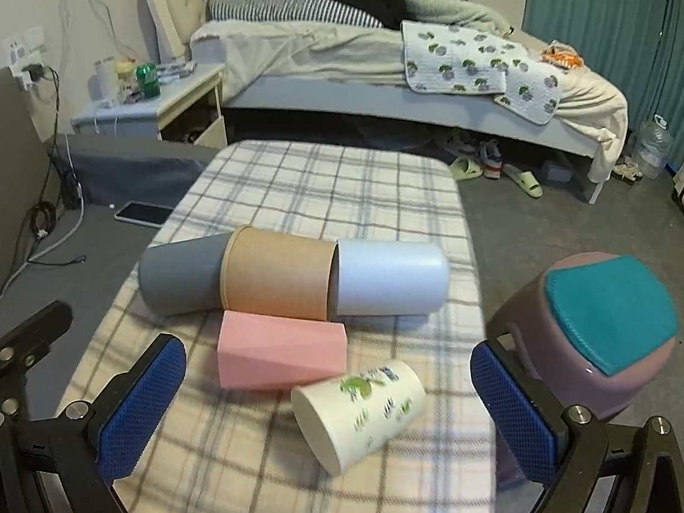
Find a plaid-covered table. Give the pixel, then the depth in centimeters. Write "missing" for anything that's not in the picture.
(308, 178), 50 centimetres
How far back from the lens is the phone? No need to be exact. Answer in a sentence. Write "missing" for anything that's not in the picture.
I'd say 73 centimetres.
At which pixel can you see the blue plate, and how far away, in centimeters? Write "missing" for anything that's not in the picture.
missing
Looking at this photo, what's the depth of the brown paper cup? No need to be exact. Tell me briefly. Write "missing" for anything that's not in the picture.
Roughly 27 centimetres.
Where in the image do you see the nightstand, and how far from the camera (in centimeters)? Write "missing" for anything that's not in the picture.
(154, 105), 85 centimetres
